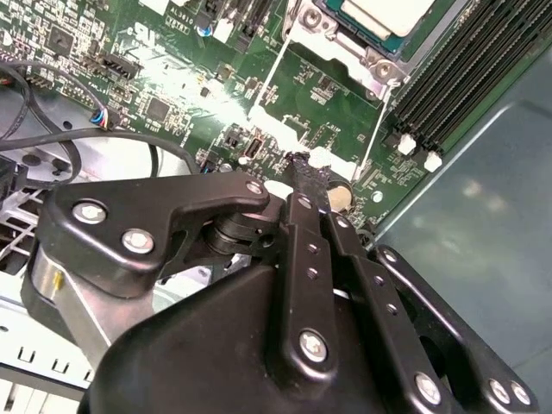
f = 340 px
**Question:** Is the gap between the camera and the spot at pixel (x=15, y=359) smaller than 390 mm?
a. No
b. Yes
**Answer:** b

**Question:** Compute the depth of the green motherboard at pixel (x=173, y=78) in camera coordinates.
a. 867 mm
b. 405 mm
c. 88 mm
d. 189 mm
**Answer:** d

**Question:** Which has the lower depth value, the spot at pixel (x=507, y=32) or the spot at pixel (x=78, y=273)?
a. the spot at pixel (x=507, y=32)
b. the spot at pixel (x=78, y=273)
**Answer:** b

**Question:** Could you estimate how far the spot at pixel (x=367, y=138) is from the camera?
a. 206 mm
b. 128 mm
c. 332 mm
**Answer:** a

